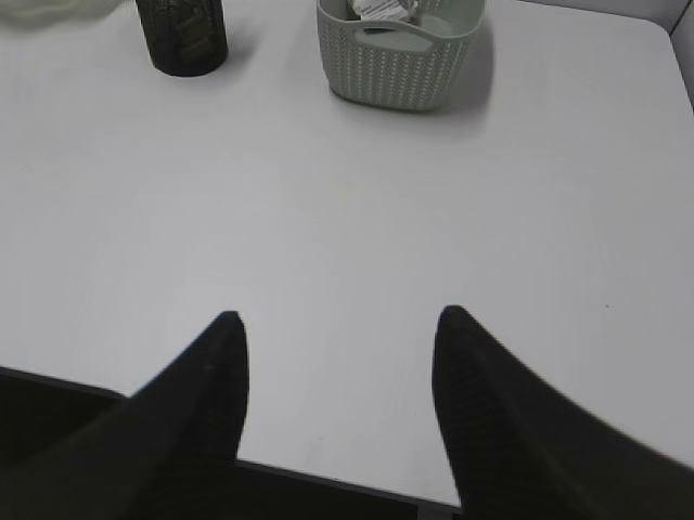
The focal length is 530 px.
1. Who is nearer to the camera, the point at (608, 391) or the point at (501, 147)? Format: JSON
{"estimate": "point at (608, 391)"}
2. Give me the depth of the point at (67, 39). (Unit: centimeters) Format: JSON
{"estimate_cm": 55.9}
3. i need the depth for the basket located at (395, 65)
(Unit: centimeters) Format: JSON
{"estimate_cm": 46.9}
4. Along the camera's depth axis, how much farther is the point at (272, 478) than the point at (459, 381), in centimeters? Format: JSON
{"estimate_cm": 22.6}
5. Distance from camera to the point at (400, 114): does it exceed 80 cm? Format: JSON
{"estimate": false}
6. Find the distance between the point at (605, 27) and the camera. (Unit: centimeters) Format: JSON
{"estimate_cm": 61.6}
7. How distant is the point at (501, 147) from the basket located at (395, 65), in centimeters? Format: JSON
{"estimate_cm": 12.4}
